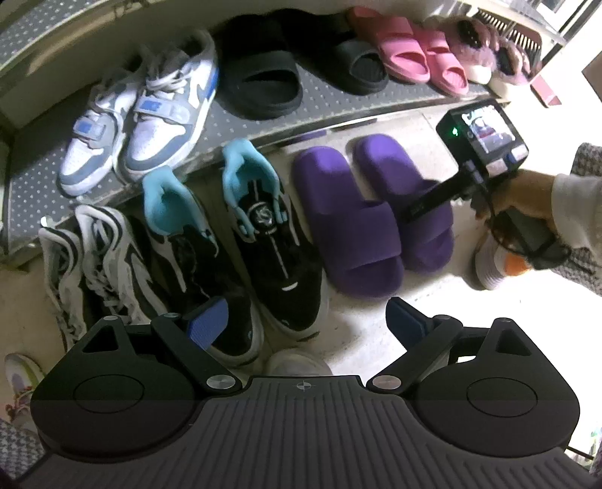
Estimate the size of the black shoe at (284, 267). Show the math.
Real size ~ 25.4 cm
Edges: (238, 139), (310, 338)
Size in pixels = sqrt((310 - 238)**2 + (338 - 139)**2) = 212 px
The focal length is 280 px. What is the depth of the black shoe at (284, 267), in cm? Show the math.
Depth = focal length * real size / size in pixels = 280 * 25.4 / 212 = 33.5 cm
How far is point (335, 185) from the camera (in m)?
0.407
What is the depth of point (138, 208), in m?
0.362
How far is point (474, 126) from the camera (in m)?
0.230
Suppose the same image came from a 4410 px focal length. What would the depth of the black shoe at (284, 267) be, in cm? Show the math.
Depth = focal length * real size / size in pixels = 4410 * 25.4 / 212 = 528.4 cm
